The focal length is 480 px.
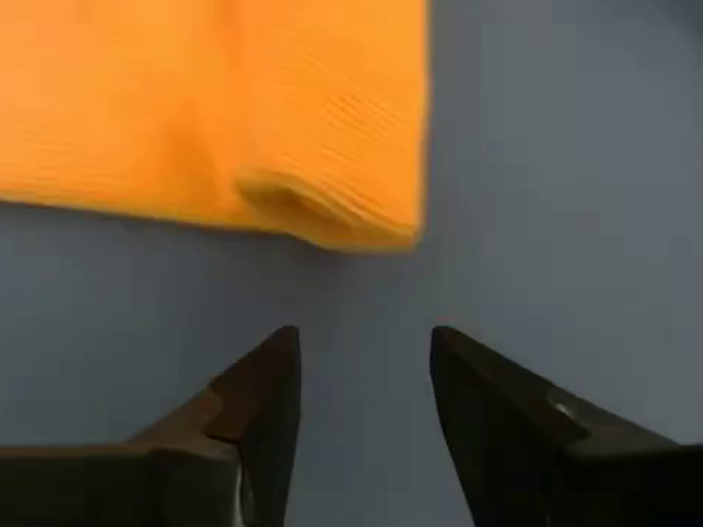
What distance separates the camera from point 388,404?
12.6cm

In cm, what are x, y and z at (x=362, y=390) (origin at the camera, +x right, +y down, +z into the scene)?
(0.3, 3.3, 12.5)

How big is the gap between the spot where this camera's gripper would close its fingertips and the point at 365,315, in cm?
2.0

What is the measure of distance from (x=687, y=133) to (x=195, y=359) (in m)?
0.189

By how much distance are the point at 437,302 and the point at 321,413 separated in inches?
1.77

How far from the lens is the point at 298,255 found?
0.128 metres

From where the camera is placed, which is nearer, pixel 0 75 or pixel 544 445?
pixel 544 445

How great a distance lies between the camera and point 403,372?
0.129m

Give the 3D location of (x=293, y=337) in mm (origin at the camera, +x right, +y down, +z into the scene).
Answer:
(-12, 16, 100)

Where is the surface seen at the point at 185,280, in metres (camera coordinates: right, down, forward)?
(-0.042, 0.004, 0.118)

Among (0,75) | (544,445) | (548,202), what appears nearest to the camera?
(544,445)

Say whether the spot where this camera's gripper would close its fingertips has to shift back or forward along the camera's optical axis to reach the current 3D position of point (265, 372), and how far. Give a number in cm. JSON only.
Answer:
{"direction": "back", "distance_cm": 3.0}

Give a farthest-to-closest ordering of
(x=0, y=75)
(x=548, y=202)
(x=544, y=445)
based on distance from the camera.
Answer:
(x=548, y=202) → (x=0, y=75) → (x=544, y=445)

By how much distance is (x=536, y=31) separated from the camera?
0.168 m

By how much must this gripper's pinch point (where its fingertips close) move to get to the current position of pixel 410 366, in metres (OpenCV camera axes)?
(0.013, 0.008, 0.021)

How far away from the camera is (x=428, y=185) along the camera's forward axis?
143 millimetres

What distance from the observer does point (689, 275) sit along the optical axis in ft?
0.553

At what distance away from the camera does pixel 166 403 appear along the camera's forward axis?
0.111 m

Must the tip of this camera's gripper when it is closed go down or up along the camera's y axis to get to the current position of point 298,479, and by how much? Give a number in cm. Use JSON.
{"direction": "down", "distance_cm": 3.3}

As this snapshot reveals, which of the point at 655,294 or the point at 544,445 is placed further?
the point at 655,294

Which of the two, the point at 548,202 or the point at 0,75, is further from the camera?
the point at 548,202

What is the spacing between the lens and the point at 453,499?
12.7cm

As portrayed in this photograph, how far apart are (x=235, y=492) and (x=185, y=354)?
65 mm

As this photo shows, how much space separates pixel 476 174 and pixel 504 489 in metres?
0.099

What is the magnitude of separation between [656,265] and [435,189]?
83 mm

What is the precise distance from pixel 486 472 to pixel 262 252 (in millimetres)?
75

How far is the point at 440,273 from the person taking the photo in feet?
0.455
